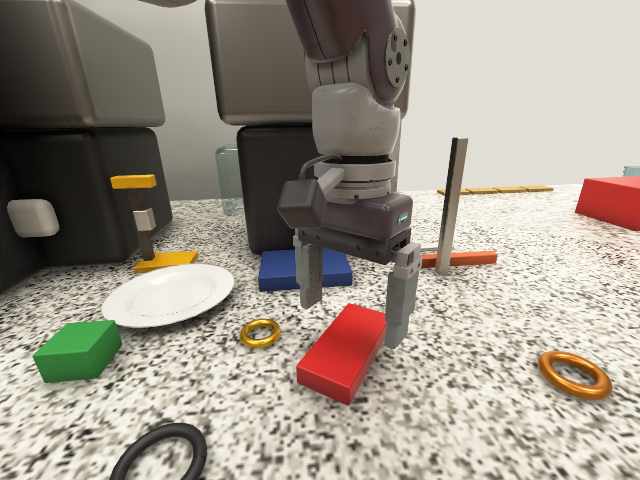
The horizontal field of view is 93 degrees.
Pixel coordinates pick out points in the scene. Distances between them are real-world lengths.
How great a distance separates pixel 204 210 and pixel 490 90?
1.123 metres

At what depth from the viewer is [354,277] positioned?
48.4 centimetres

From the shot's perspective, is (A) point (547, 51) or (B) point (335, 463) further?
(A) point (547, 51)

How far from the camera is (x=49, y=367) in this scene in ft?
0.943

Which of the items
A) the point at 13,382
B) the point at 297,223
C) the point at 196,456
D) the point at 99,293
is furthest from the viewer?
the point at 99,293

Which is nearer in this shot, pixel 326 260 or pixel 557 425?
pixel 557 425

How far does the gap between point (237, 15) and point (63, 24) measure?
22.4 cm

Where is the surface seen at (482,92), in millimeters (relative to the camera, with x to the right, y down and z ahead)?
(614, -558, 1142)

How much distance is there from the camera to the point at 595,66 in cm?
115.1

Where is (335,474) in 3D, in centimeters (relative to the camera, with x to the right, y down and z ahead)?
(1.1, 16.6, 21.3)

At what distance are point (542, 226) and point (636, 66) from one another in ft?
3.497

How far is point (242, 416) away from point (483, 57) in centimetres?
134.5

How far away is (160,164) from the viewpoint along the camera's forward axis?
2.286 feet

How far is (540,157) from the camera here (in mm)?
1259

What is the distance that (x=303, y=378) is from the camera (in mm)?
280

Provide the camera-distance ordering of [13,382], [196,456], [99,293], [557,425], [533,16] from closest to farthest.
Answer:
[196,456] < [557,425] < [13,382] < [99,293] < [533,16]

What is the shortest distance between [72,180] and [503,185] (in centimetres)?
143.1

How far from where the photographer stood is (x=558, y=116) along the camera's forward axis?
1.205 meters

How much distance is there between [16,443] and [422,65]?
1309 millimetres

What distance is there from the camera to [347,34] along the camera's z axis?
0.191 meters

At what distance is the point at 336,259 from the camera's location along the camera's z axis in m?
0.491

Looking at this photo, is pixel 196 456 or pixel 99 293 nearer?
pixel 196 456

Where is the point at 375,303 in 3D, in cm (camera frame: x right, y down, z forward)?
(7.6, 8.7, 41.3)
